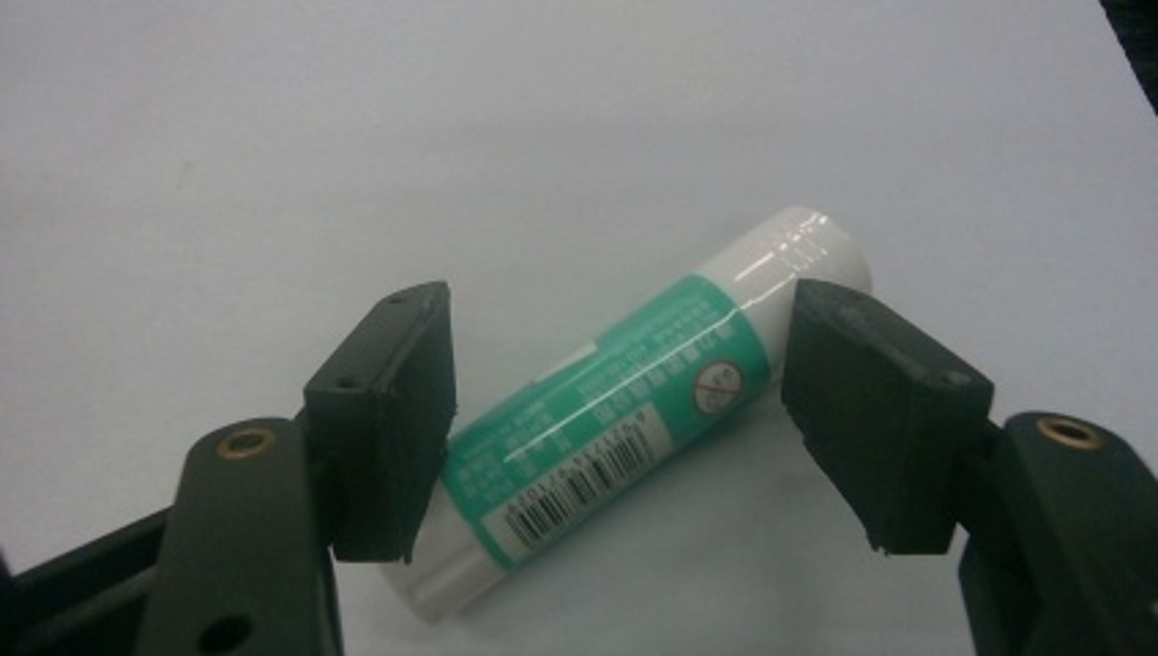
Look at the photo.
**the glue stick at 640,389 how wide
[cm]**
about 2.5 cm

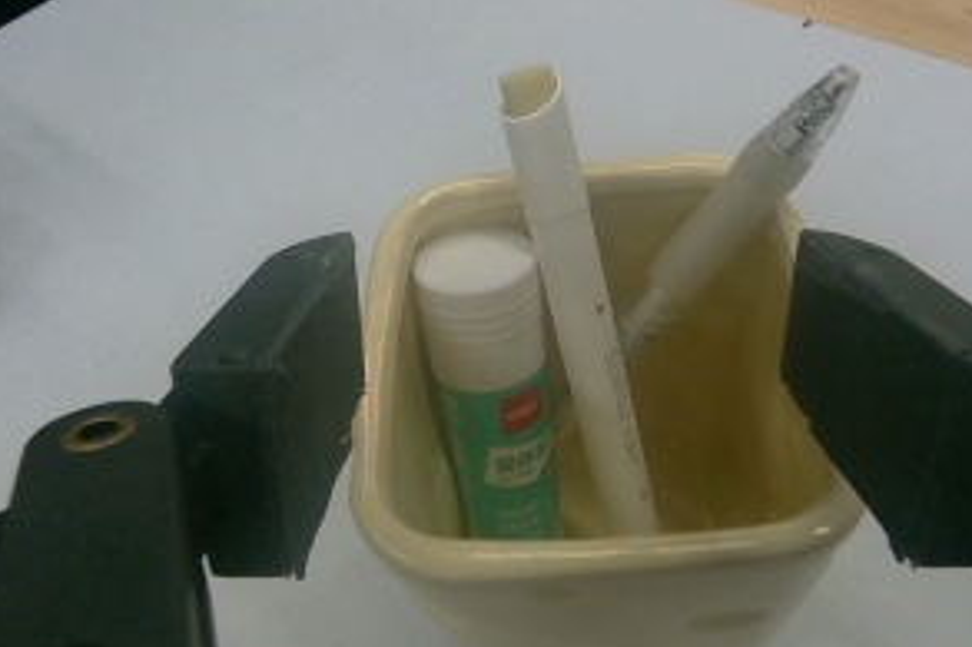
**the white pen at 771,164 how wide
[cm]**
about 1.0 cm

